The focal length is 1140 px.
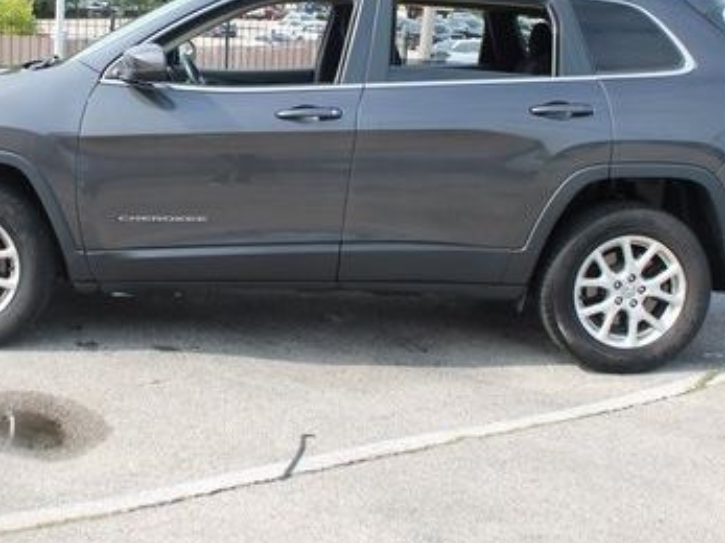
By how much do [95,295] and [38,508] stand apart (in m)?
2.57

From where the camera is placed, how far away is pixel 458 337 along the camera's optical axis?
19.5ft

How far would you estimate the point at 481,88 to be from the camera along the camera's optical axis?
17.3 feet

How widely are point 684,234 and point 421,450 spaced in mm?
1875

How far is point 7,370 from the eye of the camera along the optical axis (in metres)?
4.92

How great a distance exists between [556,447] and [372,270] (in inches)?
48.2

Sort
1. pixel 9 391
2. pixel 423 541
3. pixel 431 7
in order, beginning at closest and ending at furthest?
pixel 423 541 → pixel 9 391 → pixel 431 7

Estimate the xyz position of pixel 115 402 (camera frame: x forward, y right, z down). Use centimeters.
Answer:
(466, -101, 54)

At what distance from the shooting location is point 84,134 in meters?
4.98

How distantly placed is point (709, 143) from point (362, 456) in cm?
234

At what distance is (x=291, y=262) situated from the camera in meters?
5.22

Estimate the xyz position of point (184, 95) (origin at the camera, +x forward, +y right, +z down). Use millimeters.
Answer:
(5083, -806, -802)

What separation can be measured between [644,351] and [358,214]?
1532mm

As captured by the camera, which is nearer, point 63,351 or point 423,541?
point 423,541

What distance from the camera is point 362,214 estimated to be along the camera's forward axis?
520 cm

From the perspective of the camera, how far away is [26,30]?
31.8m

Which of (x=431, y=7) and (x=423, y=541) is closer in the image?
(x=423, y=541)

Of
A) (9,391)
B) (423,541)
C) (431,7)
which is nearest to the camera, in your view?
(423,541)

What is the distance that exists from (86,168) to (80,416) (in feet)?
3.83

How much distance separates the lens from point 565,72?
5375 millimetres

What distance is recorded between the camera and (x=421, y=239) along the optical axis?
5292 mm

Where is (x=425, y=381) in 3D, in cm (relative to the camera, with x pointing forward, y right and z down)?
(523, 28, 49)
